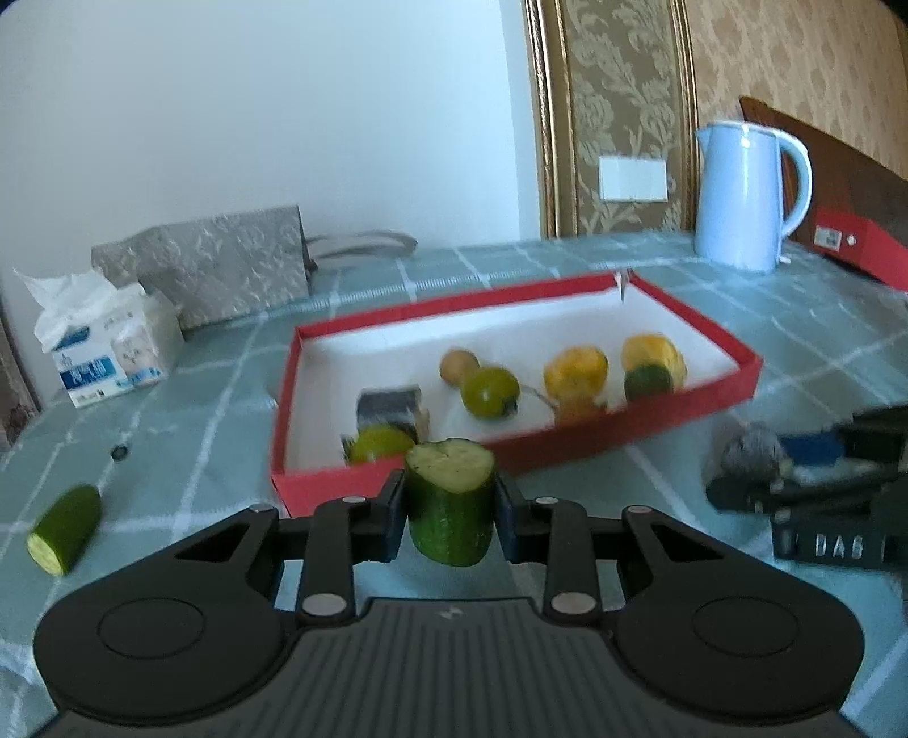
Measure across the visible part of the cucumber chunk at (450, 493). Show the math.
Physical size ≈ 4.6 cm
Edges: (450, 438), (450, 566)
Size in the image = 566 - 438 = 128 px
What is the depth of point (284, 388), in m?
0.262
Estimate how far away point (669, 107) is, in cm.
68.7
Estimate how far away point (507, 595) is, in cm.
16.1
